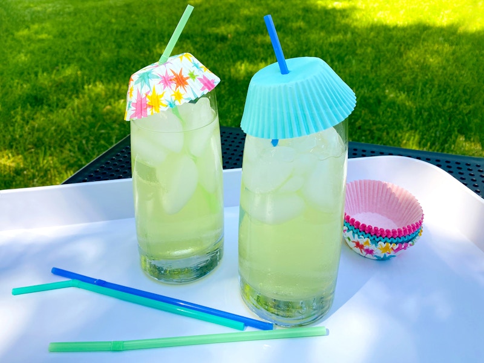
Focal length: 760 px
How long is it, the cupcake liner lid on glass at column 295, row 100 in cm? Return JSON. -> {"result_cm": 6.6}
What's the tall drinking glass at column 293, row 189's width in cm? Return JSON. -> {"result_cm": 6.7}
How far back from the lens is the blue plastic straw at column 133, row 299 in cm? Return JSON. -> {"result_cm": 56.4}
